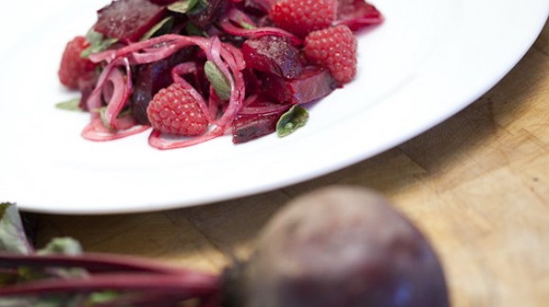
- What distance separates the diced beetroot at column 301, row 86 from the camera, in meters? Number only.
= 0.479
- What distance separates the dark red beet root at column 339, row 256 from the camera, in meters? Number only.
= 0.349
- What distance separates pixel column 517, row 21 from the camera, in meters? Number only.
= 0.468
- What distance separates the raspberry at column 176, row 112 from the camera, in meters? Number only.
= 0.489
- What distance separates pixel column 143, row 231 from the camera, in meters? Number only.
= 0.442
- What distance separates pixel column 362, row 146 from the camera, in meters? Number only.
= 0.421
